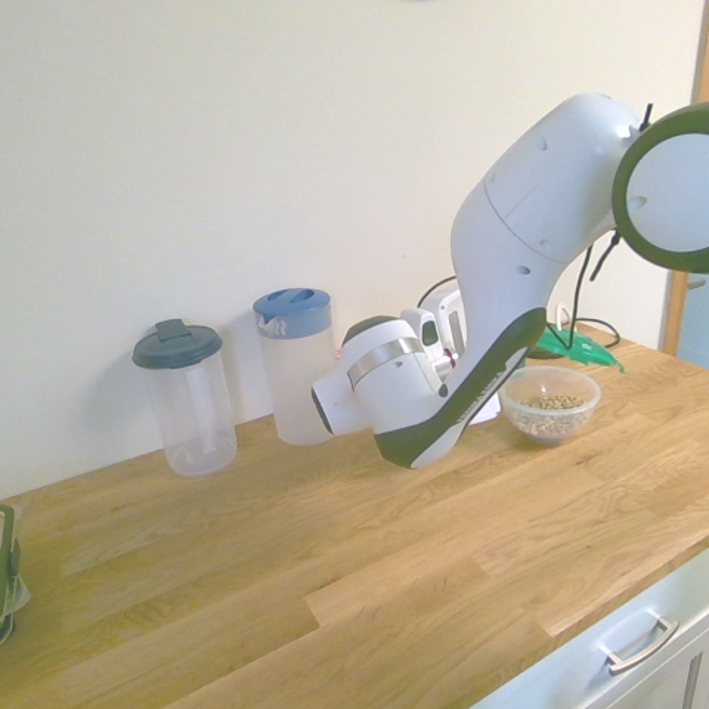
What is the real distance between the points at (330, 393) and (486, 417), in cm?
25.5
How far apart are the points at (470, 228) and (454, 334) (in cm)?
30.7
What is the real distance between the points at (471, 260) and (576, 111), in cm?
14.3
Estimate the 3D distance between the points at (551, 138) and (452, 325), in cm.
38.3
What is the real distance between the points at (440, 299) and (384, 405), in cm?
20.2
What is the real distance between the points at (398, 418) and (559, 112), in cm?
34.0
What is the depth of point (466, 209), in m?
0.513
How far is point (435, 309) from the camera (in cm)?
77.5
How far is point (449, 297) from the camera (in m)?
0.780
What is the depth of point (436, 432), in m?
0.614
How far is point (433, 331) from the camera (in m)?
0.766
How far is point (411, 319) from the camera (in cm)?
78.5
